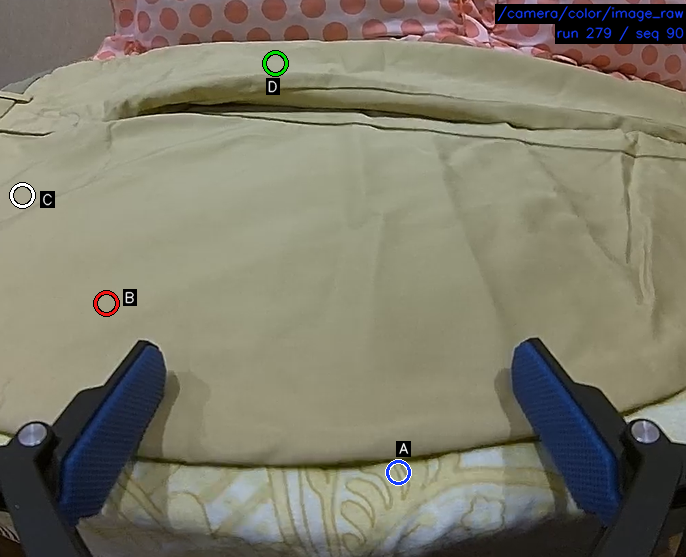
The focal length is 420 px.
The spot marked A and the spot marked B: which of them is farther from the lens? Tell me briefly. the spot marked B
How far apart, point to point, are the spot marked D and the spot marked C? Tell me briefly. roughly 21.5 centimetres
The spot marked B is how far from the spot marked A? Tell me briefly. Looks like 11.0 centimetres.
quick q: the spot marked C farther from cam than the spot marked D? Nope
